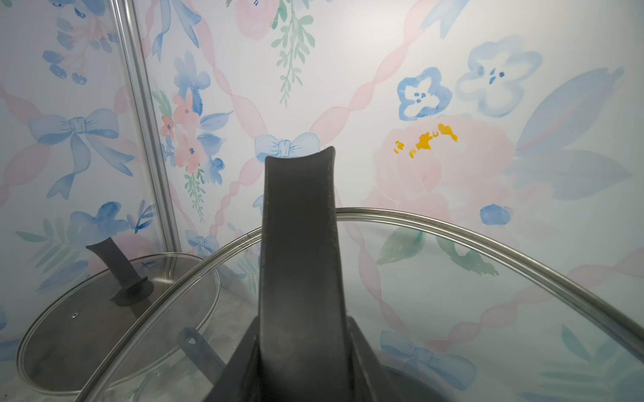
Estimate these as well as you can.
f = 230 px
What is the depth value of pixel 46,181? It's about 44.9 cm away.
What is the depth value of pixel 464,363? It's about 36.1 cm away.
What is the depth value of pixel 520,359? It's about 31.9 cm away.
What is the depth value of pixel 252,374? It's about 7.4 cm away.
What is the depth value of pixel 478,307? It's about 32.9 cm away.
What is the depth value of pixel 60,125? It's about 45.4 cm away.
